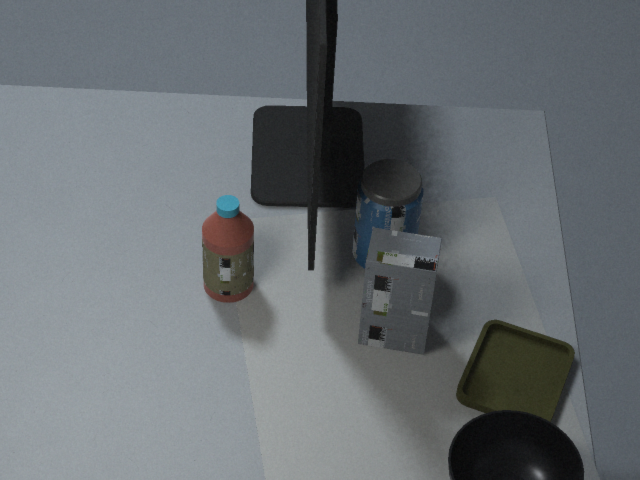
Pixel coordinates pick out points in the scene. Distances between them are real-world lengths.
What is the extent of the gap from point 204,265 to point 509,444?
0.47 meters

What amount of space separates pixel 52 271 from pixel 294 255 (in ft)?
1.11

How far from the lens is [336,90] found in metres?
3.25

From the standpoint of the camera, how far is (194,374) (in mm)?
1732

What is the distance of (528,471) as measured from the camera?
5.378 feet

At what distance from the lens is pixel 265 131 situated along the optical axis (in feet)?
6.74

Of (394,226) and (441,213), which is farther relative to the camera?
(441,213)

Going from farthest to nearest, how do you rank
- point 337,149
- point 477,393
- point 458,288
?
point 337,149
point 458,288
point 477,393

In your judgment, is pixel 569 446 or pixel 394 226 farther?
pixel 394 226

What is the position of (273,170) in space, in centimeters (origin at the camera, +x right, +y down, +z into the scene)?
(-6.9, -10.4, 199.4)

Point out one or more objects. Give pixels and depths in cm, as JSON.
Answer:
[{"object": "jar", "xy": [386, 202], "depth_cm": 176.6}, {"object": "monitor", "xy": [289, 136], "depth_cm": 204.9}]

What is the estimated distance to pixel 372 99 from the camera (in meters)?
3.24

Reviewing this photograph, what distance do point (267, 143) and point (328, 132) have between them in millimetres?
120

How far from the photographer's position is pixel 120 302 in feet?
5.95

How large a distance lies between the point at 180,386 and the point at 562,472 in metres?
0.49

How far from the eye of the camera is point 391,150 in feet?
6.73

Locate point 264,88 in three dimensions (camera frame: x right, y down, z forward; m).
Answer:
(-0.135, -0.369, 3.249)

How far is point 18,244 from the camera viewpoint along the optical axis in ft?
6.17
